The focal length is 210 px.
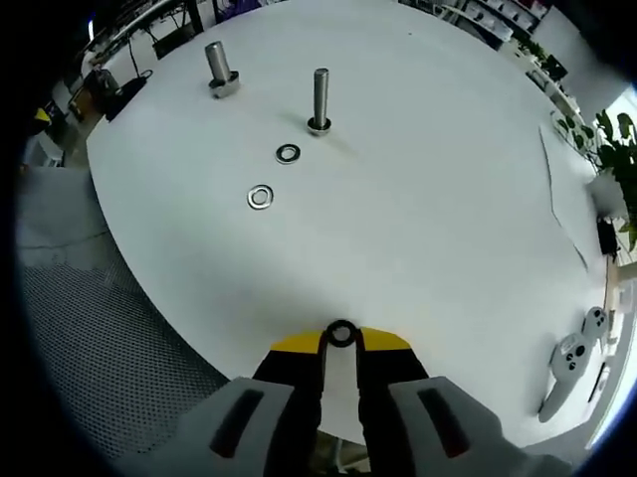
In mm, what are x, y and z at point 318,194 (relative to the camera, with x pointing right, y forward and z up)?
(-9, 146, 31)

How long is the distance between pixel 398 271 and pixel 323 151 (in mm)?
106

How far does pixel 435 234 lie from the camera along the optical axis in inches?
5.67

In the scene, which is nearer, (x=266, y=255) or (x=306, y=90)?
(x=266, y=255)

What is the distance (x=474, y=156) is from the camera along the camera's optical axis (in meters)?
0.169

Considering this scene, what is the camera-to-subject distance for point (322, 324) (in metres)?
0.124

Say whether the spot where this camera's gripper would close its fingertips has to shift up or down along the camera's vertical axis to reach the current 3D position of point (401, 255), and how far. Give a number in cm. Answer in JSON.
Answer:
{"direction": "up", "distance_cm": 4.3}

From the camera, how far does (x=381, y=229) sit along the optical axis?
0.467 ft

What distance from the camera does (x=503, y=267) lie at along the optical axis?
14.1 centimetres

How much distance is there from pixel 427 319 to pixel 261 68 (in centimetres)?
31.7

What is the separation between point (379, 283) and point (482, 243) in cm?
10.0

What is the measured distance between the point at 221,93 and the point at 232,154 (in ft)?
0.313

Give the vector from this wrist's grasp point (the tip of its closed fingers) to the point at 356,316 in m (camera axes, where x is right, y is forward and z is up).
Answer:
(0.005, -0.001, 0.005)

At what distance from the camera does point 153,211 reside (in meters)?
0.135

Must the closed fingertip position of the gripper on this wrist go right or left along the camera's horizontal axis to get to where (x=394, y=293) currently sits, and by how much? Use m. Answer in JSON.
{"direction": "right", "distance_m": 0.031}

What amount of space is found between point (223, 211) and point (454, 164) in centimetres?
20.1

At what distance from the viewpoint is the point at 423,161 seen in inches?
6.31

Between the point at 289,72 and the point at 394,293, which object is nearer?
the point at 394,293

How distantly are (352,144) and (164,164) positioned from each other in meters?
0.180

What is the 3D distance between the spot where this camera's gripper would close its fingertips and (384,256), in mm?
50

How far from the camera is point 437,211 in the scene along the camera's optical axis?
0.489 ft

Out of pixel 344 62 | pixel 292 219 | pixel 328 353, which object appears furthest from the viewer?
pixel 344 62

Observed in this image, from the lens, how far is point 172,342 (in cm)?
11.5

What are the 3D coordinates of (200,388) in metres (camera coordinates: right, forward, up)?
(-0.098, 0.104, -0.113)

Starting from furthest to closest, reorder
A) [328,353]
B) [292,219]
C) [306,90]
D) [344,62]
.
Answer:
[344,62]
[306,90]
[292,219]
[328,353]

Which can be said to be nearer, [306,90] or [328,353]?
[328,353]

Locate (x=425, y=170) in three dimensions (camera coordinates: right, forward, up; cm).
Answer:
(7.9, 15.8, 5.7)
